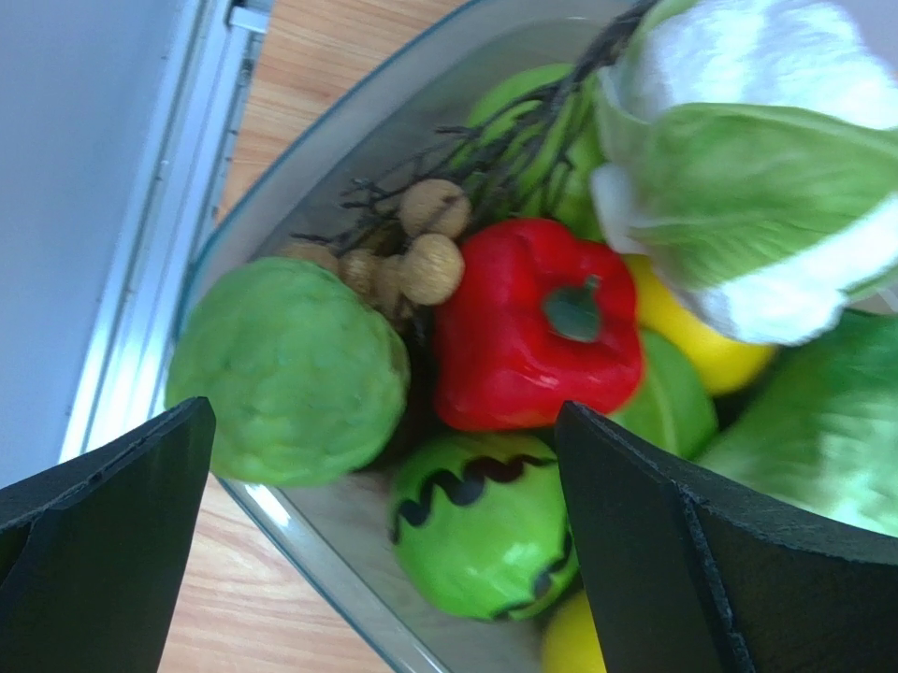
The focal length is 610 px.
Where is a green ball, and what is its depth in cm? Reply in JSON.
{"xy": [288, 371], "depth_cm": 17.0}
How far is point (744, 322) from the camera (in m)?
0.18
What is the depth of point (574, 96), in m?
0.20
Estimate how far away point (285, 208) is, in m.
0.21
